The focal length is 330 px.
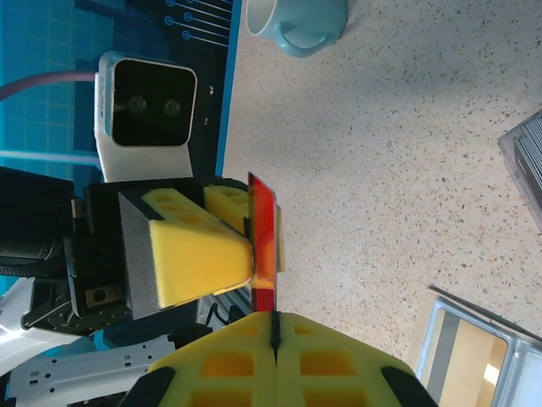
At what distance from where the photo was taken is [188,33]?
0.72m

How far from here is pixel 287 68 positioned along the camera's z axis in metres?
0.52

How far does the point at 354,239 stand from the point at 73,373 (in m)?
0.38

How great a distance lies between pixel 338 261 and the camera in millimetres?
404

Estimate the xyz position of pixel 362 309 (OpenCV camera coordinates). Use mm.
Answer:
(100, 114, 369)

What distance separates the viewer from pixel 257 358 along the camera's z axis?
0.07 metres

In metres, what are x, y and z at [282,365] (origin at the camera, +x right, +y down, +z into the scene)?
(0.002, 0.030, 0.063)

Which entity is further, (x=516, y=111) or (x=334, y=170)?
(x=334, y=170)

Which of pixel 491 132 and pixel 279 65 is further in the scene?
pixel 279 65

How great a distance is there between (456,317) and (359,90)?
0.26 metres

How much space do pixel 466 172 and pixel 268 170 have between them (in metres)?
0.34

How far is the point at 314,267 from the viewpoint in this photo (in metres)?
0.44

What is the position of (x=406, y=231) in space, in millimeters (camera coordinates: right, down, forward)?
(131, 24, 321)

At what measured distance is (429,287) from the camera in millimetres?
298

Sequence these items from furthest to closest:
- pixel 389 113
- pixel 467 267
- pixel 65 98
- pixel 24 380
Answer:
pixel 65 98 > pixel 24 380 > pixel 389 113 > pixel 467 267

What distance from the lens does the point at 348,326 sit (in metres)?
0.39

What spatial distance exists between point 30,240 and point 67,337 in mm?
124

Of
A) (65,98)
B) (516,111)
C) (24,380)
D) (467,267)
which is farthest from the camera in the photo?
(65,98)

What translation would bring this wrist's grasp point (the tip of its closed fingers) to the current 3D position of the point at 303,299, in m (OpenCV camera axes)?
(0.043, 0.095, 0.372)

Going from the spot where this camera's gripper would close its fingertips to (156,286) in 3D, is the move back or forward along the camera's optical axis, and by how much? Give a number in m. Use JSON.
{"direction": "forward", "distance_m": 0.031}

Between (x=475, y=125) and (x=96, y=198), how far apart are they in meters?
0.28

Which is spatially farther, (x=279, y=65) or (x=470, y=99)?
(x=279, y=65)

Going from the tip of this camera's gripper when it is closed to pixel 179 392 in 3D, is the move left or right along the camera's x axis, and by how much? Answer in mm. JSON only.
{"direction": "left", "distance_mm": 17}

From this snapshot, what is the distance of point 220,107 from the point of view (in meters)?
0.79

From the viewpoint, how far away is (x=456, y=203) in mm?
278

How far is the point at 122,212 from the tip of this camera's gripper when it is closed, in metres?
0.09

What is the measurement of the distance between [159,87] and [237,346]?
14.1 centimetres
